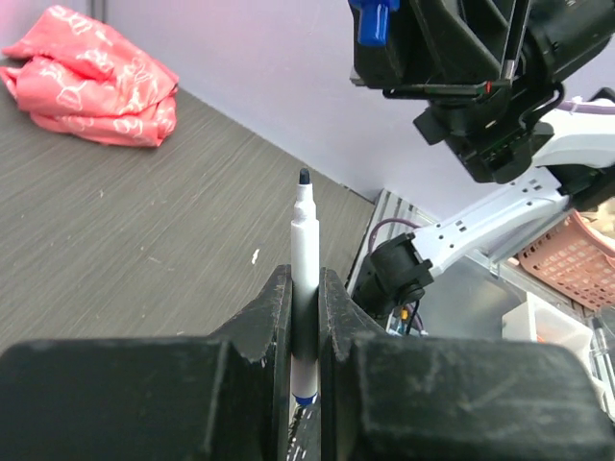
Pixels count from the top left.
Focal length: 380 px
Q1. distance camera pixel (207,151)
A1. The range from the camera to pixel (207,151) is 70 cm.

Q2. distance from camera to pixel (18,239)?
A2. Pixel (18,239) appears at a camera distance of 47 cm.

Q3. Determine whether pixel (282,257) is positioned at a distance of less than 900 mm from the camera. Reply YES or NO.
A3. YES.

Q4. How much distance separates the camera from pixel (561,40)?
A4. In this image, the depth of pixel (561,40) is roughly 23 cm.

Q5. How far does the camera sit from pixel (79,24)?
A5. Measured from the camera, pixel (79,24) is 67 cm away.

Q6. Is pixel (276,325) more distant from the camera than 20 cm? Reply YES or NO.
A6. NO.

